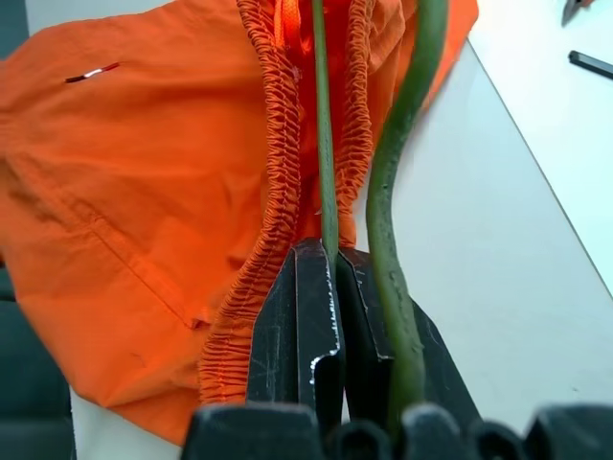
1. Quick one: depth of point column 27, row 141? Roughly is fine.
241 millimeters.
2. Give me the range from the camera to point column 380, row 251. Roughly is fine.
66 millimeters.
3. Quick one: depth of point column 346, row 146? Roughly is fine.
111 millimeters.
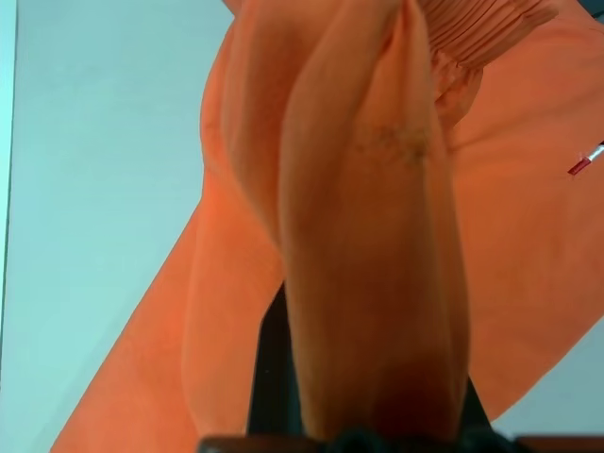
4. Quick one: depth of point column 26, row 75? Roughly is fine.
320 millimeters.
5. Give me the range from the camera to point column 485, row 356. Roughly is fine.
138 millimeters.
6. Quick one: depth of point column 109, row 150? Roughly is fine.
266 millimeters.
